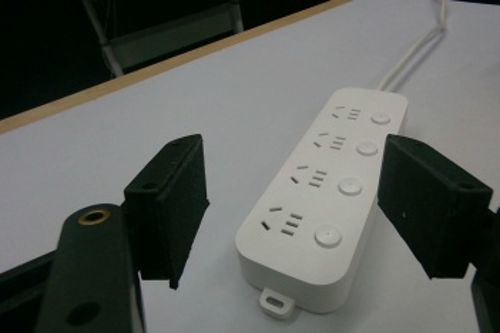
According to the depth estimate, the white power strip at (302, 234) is 0.18 metres from the camera.
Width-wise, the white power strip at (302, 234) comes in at 0.07 metres.
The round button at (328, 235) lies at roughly 0.17 metres from the camera.
